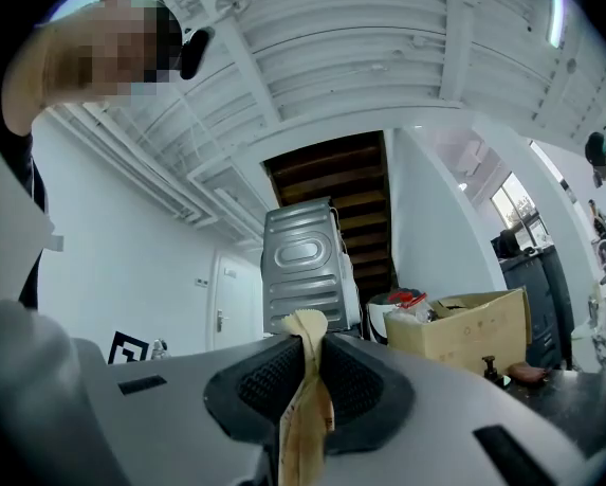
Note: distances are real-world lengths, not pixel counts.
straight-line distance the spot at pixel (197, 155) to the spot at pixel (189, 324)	195 cm
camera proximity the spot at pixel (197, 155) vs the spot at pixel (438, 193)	the spot at pixel (438, 193)
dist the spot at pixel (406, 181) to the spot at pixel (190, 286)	279 cm
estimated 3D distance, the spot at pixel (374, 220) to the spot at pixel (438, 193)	92 cm
